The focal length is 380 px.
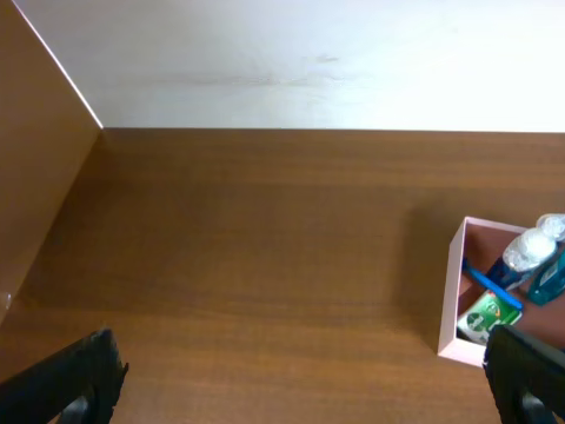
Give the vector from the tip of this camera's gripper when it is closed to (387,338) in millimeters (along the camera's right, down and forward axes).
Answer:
(153, 156, 468)

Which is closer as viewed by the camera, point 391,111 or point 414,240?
point 414,240

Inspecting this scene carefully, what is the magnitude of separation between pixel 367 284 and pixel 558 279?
26.8 cm

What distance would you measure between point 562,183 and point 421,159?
25.8 cm

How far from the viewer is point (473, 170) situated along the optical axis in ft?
2.33

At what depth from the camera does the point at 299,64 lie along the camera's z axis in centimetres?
69.1

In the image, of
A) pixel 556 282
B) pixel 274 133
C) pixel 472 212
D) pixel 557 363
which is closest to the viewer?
pixel 557 363

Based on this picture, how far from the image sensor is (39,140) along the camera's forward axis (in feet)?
2.38

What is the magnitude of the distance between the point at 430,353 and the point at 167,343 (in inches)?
15.71

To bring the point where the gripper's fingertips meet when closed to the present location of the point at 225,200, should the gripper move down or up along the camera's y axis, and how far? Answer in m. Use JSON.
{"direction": "up", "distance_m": 0.055}

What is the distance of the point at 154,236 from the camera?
720 mm

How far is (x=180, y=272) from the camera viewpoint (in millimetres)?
672

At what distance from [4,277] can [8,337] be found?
98 mm

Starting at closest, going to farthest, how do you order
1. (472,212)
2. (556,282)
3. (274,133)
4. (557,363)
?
(557,363), (556,282), (472,212), (274,133)

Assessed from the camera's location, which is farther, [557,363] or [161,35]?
[161,35]

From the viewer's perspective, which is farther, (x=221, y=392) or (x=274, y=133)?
(x=274, y=133)

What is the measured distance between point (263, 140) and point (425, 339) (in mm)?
502

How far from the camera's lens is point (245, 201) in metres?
0.74

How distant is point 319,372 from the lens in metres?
0.55

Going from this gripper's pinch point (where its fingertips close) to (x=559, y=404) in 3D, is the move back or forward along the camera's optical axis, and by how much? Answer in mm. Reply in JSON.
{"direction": "back", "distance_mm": 28}

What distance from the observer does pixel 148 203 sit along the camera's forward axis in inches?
30.18

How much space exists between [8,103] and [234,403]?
60.0 centimetres

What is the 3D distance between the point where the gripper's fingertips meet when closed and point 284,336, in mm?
516

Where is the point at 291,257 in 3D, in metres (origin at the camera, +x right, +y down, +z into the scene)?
(0.016, 0.078, 0.660)

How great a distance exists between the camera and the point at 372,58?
0.66 meters

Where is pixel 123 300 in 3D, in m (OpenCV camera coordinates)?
(-0.265, 0.149, 0.657)

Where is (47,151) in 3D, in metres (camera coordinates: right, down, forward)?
(-0.439, -0.114, 0.745)
